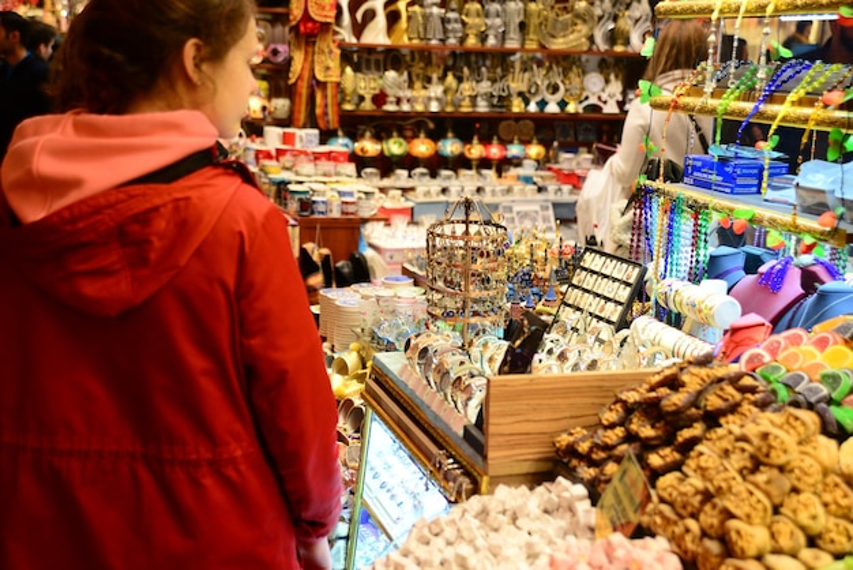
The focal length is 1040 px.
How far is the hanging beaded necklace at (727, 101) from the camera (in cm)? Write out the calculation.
Endpoints: (755, 65), (716, 132)
Real span ≈ 17.9 cm
Span in pixels = √((755 - 716)² + (132 - 65)²) = 78 px
Distance = focal length × real span / span in pixels = 1040 × 17.9 / 78 = 238.7 cm
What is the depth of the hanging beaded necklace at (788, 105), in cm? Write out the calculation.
Endpoints: (796, 61), (764, 197)
Real span ≈ 28.9 cm
Span in pixels = √((796 - 764)² + (197 - 61)²) = 140 px
Distance = focal length × real span / span in pixels = 1040 × 28.9 / 140 = 214.7 cm
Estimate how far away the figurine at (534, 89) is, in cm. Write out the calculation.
Endpoints: (537, 67), (532, 112)
Real span ≈ 33.6 cm
Span in pixels = √((537 - 532)² + (112 - 67)²) = 45 px
Distance = focal length × real span / span in pixels = 1040 × 33.6 / 45 = 776.5 cm
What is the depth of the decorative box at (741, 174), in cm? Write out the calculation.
Endpoints: (684, 167), (788, 174)
Real span ≈ 24.3 cm
Span in pixels = √((788 - 684)² + (174 - 167)²) = 104 px
Distance = focal length × real span / span in pixels = 1040 × 24.3 / 104 = 243.0 cm
